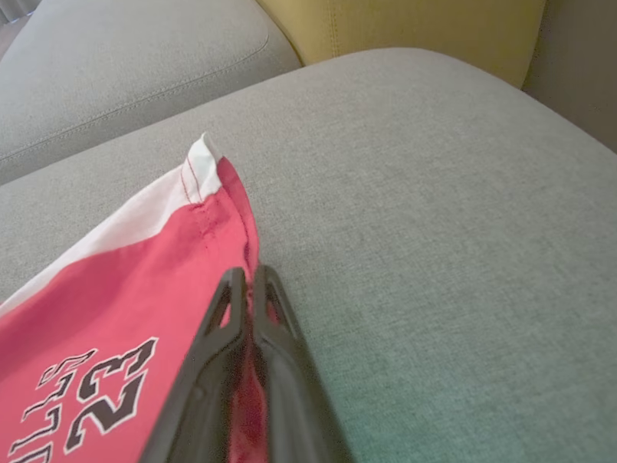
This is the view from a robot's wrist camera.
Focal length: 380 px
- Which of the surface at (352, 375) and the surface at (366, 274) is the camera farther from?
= surface at (366, 274)
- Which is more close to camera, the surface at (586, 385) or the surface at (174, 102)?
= surface at (586, 385)
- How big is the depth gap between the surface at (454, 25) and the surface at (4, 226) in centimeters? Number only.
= 23.1
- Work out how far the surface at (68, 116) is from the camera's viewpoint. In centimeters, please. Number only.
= 46.8
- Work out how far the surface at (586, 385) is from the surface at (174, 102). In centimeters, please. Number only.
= 48.8
